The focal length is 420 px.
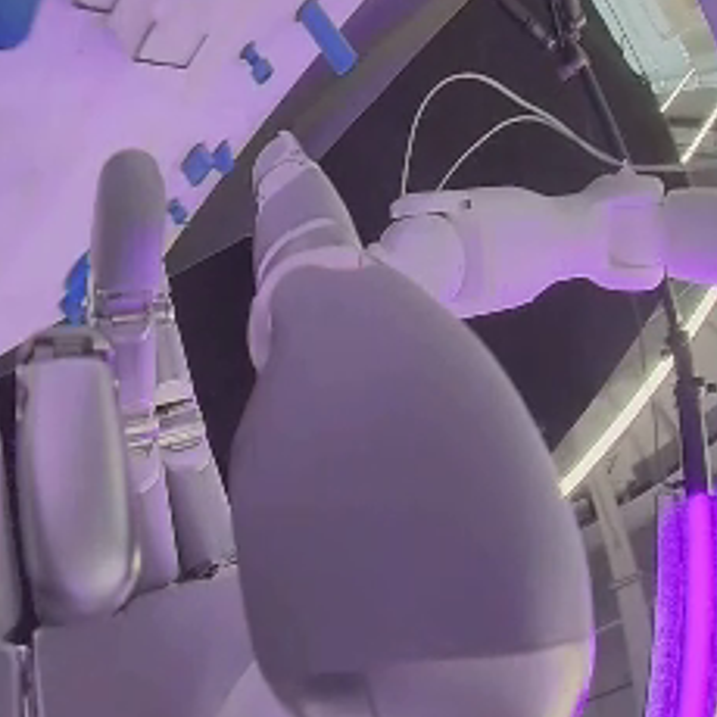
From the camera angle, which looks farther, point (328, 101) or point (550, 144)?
point (550, 144)

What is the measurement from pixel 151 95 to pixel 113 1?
8.7 cm

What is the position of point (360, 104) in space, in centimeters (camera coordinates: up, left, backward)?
(34.4, -1.5, -67.3)

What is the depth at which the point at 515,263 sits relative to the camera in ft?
1.450

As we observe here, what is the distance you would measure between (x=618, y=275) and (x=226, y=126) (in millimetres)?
467

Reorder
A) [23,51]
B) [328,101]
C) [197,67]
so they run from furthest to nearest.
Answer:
[328,101] > [197,67] > [23,51]

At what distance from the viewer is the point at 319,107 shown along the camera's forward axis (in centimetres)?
49.4

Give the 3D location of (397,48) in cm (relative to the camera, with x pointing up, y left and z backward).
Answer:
(35.4, -7.2, -55.0)

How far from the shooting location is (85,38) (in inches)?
4.78

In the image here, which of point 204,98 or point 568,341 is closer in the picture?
point 204,98

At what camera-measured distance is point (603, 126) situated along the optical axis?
675 mm

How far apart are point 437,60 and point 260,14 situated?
60.8cm

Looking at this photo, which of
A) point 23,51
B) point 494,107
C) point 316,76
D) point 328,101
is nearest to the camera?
point 23,51

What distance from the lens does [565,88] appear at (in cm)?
69.0

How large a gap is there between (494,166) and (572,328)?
0.518 m

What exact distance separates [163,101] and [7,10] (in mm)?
151

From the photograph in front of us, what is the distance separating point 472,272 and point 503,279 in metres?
0.039

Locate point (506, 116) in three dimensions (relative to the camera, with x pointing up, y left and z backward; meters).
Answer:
(0.349, -0.291, -0.729)

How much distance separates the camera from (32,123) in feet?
0.422

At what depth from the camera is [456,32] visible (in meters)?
0.685

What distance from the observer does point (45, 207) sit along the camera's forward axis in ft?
0.592

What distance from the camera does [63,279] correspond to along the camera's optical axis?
0.270 m
